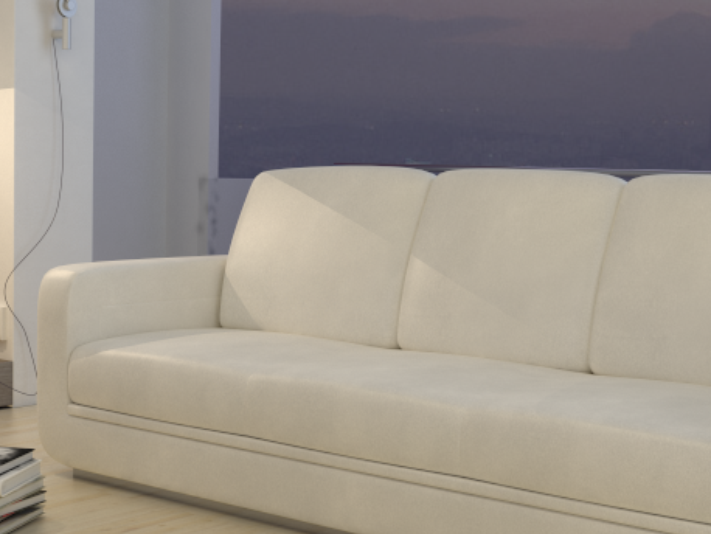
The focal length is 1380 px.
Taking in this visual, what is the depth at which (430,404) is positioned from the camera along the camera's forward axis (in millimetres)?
2946

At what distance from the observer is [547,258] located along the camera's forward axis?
11.2 ft

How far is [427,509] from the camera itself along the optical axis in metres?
2.95

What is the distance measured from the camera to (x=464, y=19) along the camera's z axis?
11.0 metres

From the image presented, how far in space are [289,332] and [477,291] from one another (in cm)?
63

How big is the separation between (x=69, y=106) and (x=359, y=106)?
6320 mm

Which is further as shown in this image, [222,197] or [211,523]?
[222,197]

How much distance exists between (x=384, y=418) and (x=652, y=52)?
8636 millimetres

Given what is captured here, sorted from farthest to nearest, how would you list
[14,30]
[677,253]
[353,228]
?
[14,30]
[353,228]
[677,253]

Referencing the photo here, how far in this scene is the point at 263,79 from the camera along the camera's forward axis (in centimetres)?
1097

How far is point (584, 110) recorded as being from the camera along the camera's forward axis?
436 inches

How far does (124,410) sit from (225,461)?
0.36 m

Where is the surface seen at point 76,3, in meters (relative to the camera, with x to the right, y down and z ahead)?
(-0.95, -0.90, 4.73)

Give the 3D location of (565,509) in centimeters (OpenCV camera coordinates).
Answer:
(42, 49, 274)

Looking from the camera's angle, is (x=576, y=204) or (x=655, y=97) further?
(x=655, y=97)

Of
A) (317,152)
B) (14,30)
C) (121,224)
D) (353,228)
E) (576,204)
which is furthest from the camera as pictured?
(317,152)

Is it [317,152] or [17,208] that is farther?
[317,152]

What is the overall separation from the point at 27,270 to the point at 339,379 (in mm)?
1945

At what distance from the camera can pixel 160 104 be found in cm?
776

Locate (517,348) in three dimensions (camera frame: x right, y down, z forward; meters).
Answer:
(0.40, 0.20, 3.42)

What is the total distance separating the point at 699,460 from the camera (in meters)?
2.56

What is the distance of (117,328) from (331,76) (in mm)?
7407

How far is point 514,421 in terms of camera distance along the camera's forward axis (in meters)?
2.81
